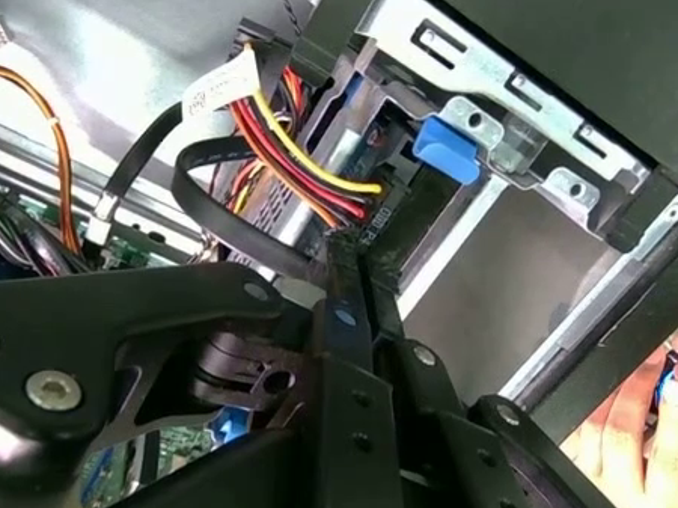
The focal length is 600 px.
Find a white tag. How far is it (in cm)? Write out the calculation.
Position in the image: (235, 80)
Edges: (182, 115), (256, 66)
Size in pixels = √((256 - 182)² + (115 - 66)²) = 89 px
True size ≈ 2.5 cm
Distance = focal length · true size / size in pixels = 600 · 2.5 / 89 = 16.9 cm
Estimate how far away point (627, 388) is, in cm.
37.9
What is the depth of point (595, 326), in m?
0.168
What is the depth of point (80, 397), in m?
0.071
